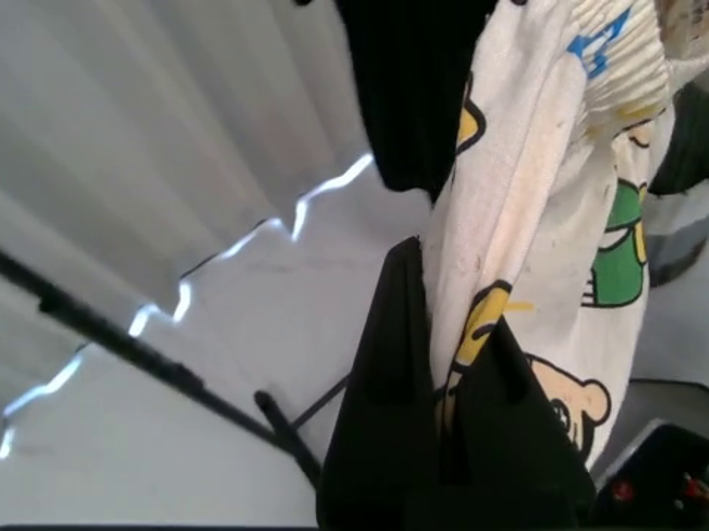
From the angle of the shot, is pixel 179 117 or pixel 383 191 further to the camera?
pixel 383 191

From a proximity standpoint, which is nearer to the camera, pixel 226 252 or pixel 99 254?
pixel 99 254

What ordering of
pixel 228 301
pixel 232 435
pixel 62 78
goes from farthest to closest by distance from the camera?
pixel 228 301
pixel 232 435
pixel 62 78

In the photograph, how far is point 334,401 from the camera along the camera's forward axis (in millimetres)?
1149

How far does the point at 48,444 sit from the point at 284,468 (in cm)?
65.8

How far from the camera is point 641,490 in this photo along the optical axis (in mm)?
678

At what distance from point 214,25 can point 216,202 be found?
0.472 metres

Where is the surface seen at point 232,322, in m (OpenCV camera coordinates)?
(-0.336, 0.159, 1.358)

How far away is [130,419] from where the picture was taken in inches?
49.73

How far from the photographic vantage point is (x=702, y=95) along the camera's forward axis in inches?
38.48

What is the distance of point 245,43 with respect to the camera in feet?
3.782

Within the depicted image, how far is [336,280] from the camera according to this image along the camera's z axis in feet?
4.419

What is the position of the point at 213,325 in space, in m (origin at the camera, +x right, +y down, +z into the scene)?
(-0.393, 0.169, 1.371)

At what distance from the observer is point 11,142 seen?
1004 millimetres

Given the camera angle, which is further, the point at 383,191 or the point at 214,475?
the point at 383,191

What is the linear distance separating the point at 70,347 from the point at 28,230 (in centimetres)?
44.5

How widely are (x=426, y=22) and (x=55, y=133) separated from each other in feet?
2.809

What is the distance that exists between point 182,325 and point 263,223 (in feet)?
1.261

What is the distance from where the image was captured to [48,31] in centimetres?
92.0

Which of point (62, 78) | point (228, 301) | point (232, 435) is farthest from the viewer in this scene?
point (228, 301)

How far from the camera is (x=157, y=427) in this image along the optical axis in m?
1.231

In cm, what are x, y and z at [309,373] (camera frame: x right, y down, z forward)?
(-11.1, 27.3, 121.2)

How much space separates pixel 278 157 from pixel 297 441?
793 mm
